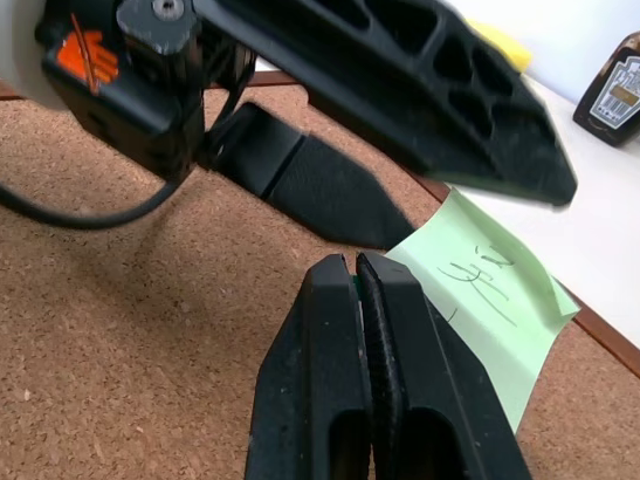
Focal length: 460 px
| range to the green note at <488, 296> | 13 cm. |
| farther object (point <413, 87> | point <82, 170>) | Point <82, 170>. |
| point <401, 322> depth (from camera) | 7 cm. |
